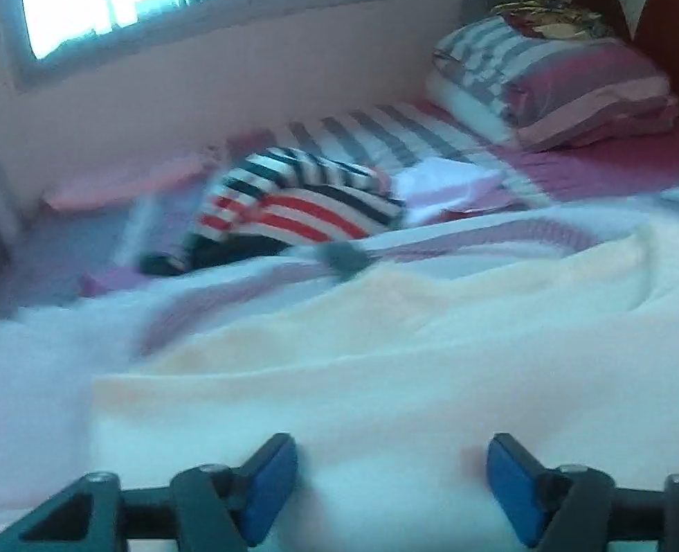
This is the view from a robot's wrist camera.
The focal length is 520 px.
Need to know the nearer one: the surface at (x=275, y=177) or the surface at (x=183, y=104). That would be the surface at (x=275, y=177).
Where in the image do you see a cream shirt, and how far from the camera (in inches)? Don't guess: give "missing" if it isn't shown. (x=475, y=342), 7.7in
Guess how far the surface at (x=183, y=30) is from the lens. Measure in inches. Somewhere near 60.4in.
